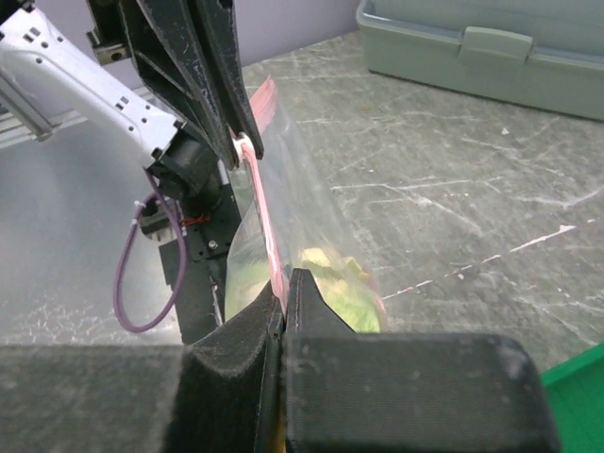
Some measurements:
- How much larger is the depth of the spot at (28, 172) than that of the spot at (190, 154) (cm)? Digits only.
= 20.6
- Looking at this photo, is the spot at (463, 432) or the spot at (355, 72) farther from where the picture was taken?
= spot at (355, 72)
- How much more depth does the spot at (9, 320) have than the spot at (442, 329) (cm)? Digits only.
= 7.9
- Kindly provide the distance between the spot at (28, 172) and the spot at (78, 253). Measure in cm. Digits only.
= 21.1
- How far away does the spot at (78, 253) sit from the point where this was shot (cm)? Digits only.
= 62.4
